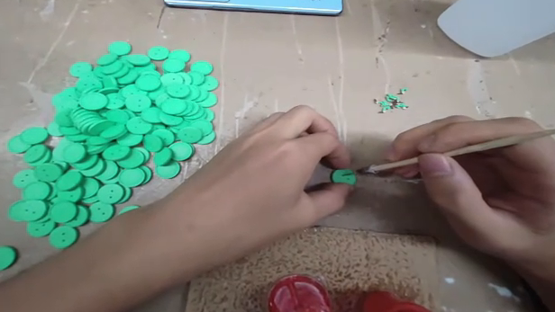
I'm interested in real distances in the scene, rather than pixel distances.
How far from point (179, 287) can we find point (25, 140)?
0.174 meters

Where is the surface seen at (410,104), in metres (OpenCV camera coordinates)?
(0.111, -0.057, 0.239)

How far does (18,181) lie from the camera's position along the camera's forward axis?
0.196 metres

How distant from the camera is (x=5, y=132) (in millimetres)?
197

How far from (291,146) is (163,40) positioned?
0.570 ft

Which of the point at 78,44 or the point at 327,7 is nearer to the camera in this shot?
the point at 78,44

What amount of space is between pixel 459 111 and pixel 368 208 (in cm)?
13.2

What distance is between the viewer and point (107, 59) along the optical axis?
0.203 m

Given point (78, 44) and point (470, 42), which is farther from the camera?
point (470, 42)

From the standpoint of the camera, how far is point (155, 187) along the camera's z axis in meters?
0.211

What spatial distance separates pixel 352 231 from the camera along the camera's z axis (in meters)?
0.223

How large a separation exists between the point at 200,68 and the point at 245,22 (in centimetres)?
7.5

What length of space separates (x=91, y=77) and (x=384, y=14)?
271 millimetres

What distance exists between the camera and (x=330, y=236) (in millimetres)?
220

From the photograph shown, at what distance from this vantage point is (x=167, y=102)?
199mm

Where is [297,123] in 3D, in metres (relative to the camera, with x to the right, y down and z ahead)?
(0.013, -0.028, 0.182)

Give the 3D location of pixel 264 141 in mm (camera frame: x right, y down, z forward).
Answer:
(-8, -12, 166)

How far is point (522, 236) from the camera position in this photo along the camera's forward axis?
161 mm

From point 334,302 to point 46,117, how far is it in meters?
0.267

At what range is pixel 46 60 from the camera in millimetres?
203
